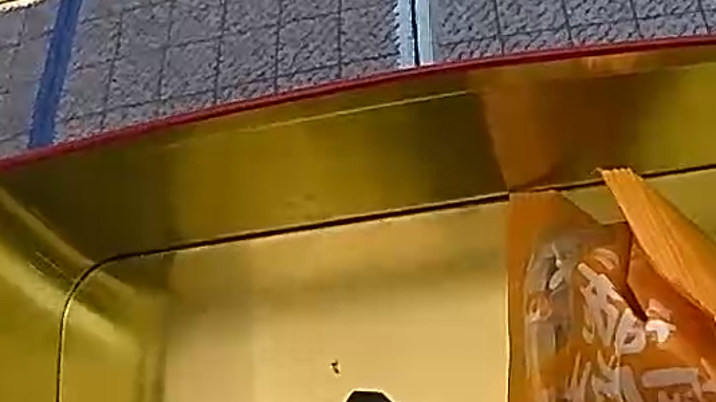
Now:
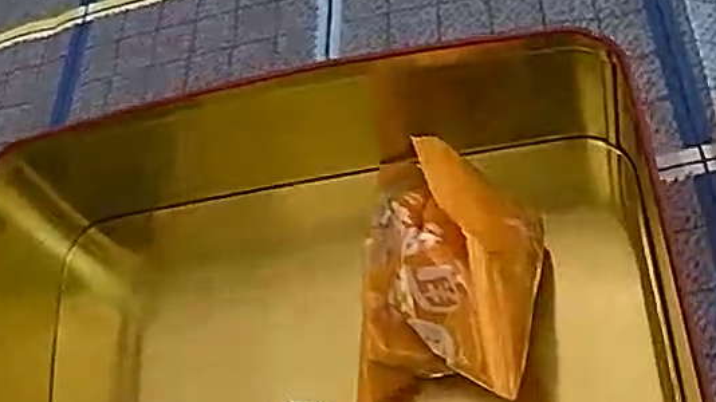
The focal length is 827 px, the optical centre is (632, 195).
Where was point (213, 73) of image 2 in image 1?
[255, 57]
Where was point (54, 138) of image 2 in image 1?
[51, 160]
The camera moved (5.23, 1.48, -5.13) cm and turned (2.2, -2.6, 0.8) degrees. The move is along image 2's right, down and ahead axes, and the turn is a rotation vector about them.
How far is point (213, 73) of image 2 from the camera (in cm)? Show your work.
In image 1: (255, 57)
Lens distortion: too large to triangulate
Depth ≈ 24.4 cm
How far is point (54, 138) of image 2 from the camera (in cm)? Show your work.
In image 1: (51, 160)
Lens distortion: too large to triangulate
Depth ≈ 17.5 cm
